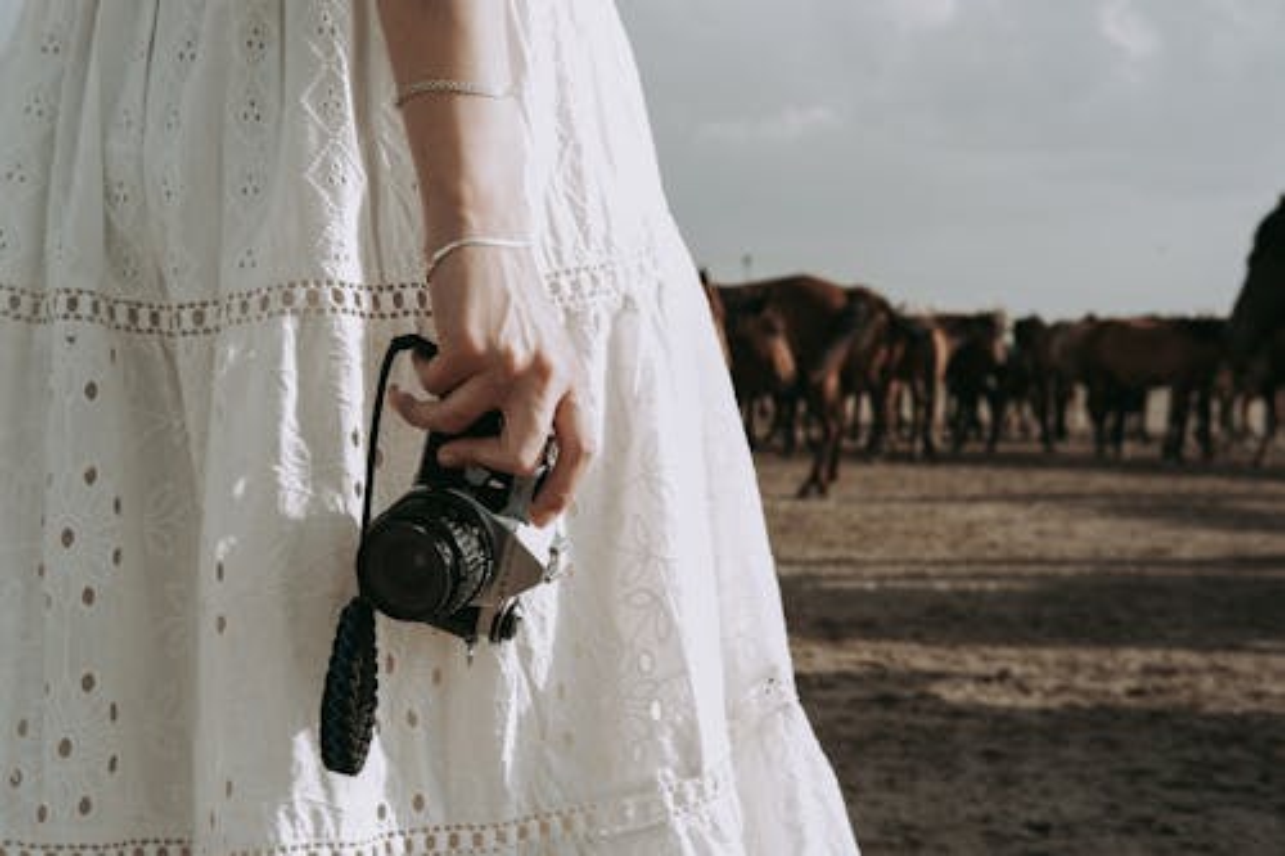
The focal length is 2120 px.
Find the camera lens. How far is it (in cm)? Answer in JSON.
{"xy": [425, 561], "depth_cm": 115.0}
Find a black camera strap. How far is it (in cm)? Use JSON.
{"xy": [358, 623], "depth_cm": 119.5}
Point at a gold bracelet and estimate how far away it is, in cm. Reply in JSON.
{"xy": [451, 88], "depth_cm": 121.3}
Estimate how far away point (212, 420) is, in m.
1.26
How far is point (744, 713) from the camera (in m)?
1.46
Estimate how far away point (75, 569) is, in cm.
125.5
